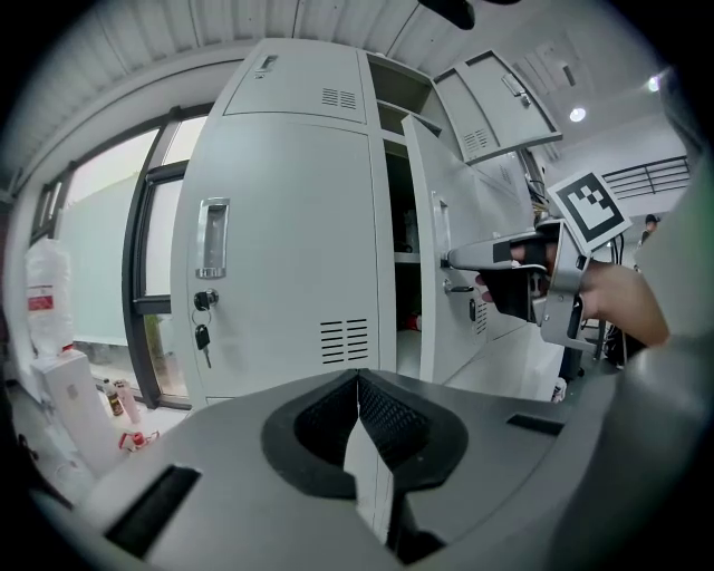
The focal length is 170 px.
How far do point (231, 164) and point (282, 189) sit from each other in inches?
3.60

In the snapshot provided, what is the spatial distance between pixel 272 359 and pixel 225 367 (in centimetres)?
6.7

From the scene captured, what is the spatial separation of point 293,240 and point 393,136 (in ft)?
0.930

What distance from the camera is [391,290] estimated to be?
0.825ft

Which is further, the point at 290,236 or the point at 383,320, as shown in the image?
the point at 383,320

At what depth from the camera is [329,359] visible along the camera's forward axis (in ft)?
0.728

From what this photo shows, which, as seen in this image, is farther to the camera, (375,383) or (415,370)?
(415,370)

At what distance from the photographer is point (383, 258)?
24.8cm

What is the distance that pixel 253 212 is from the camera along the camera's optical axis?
0.626 feet

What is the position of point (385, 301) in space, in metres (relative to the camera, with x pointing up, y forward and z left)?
(-0.021, 0.248, -0.044)

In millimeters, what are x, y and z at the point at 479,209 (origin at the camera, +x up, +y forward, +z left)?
(187, 327, -293)

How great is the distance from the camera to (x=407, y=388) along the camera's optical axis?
0.074 metres

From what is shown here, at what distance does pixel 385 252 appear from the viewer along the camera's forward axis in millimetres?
249

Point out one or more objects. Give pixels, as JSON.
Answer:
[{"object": "open door", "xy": [430, 280]}]

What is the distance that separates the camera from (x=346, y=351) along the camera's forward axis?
9.04 inches

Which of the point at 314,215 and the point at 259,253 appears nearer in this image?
the point at 259,253

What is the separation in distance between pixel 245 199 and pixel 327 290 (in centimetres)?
16.7

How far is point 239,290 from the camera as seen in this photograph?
0.186 m
